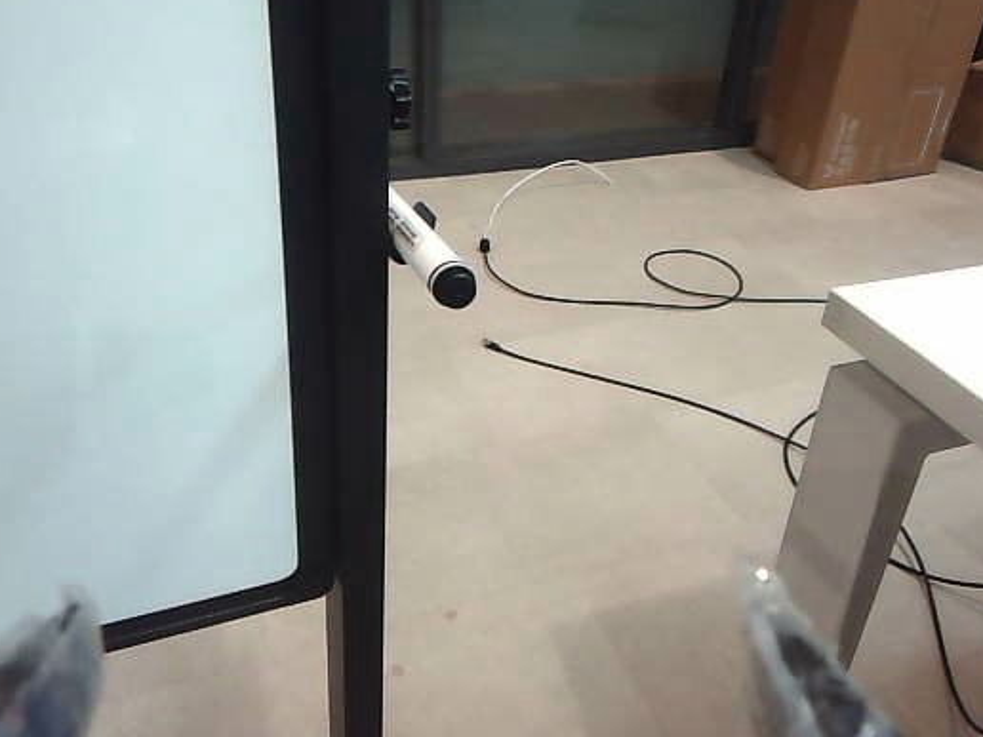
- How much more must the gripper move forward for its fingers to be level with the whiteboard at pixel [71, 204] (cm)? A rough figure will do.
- 19 cm
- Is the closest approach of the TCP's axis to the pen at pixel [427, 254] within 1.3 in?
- no
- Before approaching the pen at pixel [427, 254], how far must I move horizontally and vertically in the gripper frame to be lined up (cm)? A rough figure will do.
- 2 cm to the left, then 7 cm down
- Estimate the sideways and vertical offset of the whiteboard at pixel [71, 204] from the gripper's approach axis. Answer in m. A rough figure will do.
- 0.13 m to the left, then 0.05 m down
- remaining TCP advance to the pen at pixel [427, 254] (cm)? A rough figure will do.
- 19 cm
